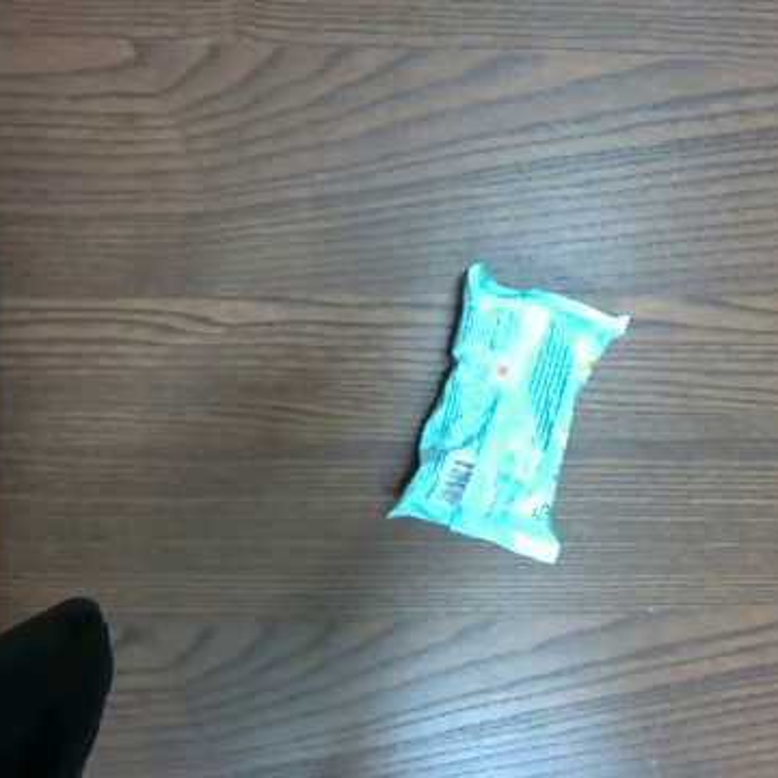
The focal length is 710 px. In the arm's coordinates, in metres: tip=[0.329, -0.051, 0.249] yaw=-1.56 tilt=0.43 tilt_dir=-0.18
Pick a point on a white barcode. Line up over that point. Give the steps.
White barcode: at (459, 474)
Where the gripper would land: (417, 445)
Gap right in the picture: about 0.019 m
Gap up in the picture: about -0.012 m
Picture right, in the arm's axes = (cos(yaw), sin(yaw)) = (cos(-1.56), sin(-1.56)) = (0.011, -1.000)
Picture up, in the arm's axes = (-sin(yaw), cos(yaw)) = (1.000, 0.011)
Move = gap right * picture right + gap up * picture up = 0.019 * (0.011, -1.000) + (-0.012) * (1.000, 0.011) = (-0.012, -0.019) m
Target = tip + move = (0.329, -0.051) + (-0.012, -0.019) = (0.317, -0.070) m
Distance to move = sqrt((-0.012)^2 + (-0.019)^2) = 0.022 m
Lined up already (within 0.02 m)? 0.022 >= 0.02, so no
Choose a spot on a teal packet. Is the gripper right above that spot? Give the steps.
Teal packet: at (532, 338)
Where the gripper would land: (417, 445)
Gap right in the picture: about 0.052 m
Gap up in the picture: about 0.051 m
Picture right, in the arm's axes = (cos(yaw), sin(yaw)) = (cos(-1.56), sin(-1.56)) = (0.011, -1.000)
Picture up, in the arm's axes = (-sin(yaw), cos(yaw)) = (1.000, 0.011)
Move = gap right * picture right + gap up * picture up = 0.052 * (0.011, -1.000) + 0.051 * (1.000, 0.011) = (0.052, -0.051) m
Target = tip + move = (0.329, -0.051) + (0.052, -0.051) = (0.381, -0.102) m
Distance to move = sqrt(0.052^2 + (-0.051)^2) = 0.073 m
Lined up (within 0.02 m)? 0.073 >= 0.02, so no
